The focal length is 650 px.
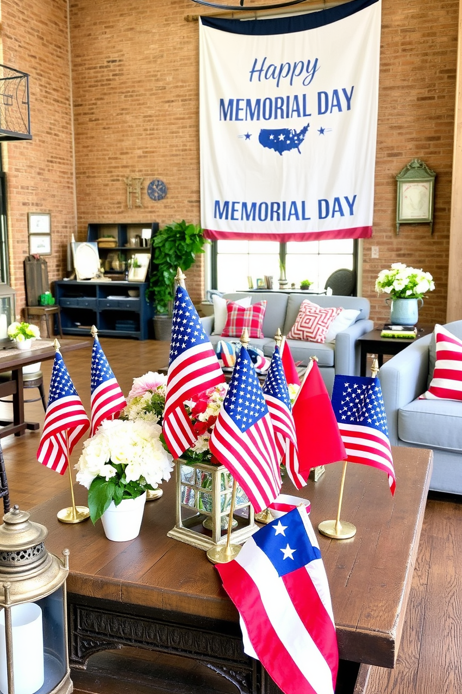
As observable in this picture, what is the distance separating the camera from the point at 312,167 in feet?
27.6

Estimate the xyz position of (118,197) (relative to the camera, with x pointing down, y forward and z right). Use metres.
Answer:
(-2.26, 9.81, -1.70)

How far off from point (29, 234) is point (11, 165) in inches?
38.1

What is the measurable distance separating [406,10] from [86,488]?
24.9ft

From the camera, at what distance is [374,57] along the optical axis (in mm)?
7897

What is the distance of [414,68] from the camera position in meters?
7.78

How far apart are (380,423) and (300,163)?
7120mm

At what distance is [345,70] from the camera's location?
805 centimetres

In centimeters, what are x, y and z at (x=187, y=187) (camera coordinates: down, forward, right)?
(-229, 929, -63)

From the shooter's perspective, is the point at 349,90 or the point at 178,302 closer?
the point at 178,302

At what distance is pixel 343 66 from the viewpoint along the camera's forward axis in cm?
804

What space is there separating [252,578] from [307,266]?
7.66 metres

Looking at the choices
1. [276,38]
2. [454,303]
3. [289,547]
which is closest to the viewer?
[289,547]

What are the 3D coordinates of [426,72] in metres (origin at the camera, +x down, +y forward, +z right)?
(-3.27, 7.74, 2.34)

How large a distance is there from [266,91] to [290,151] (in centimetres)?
86

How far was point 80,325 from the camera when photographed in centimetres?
985

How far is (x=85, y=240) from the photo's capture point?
10.2m

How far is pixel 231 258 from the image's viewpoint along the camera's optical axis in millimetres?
9280

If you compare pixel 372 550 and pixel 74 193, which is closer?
pixel 372 550

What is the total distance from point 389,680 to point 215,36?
8395 mm

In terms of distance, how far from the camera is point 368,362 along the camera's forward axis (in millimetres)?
7925

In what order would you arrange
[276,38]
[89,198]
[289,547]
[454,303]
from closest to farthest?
[289,547]
[454,303]
[276,38]
[89,198]

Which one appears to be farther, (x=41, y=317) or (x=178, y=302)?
(x=41, y=317)
